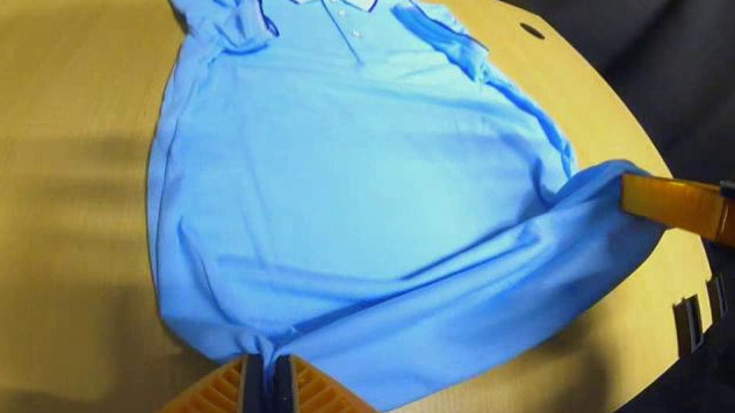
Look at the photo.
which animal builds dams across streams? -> beavers build dams across streams using branches and mud.
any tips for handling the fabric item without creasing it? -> hold it by two points along the edge, pull it gently taut, and lay it down flat before smoothing it out.
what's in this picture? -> orange grippers are holding the lower edge of a light blue polo shirt laid out on a wooden table.
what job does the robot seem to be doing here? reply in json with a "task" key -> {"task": "folding or straightening a shirt"}
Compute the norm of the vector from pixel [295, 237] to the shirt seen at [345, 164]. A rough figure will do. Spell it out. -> three inches
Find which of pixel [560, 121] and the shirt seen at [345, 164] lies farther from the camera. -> pixel [560, 121]
